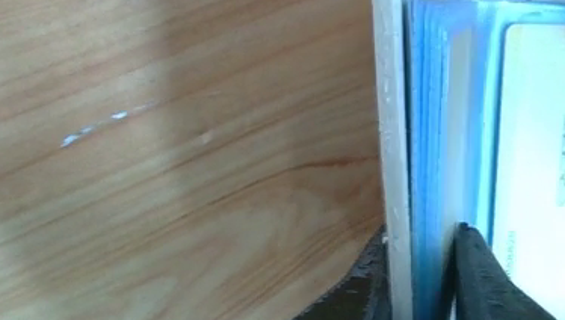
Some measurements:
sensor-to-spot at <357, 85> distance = 154 mm
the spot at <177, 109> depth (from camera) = 141 mm
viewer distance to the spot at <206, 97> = 142 mm
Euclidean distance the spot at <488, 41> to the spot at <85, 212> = 97 mm
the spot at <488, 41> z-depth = 154 mm
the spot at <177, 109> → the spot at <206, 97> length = 6 mm
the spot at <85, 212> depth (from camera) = 139 mm
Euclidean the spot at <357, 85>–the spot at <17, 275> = 79 mm
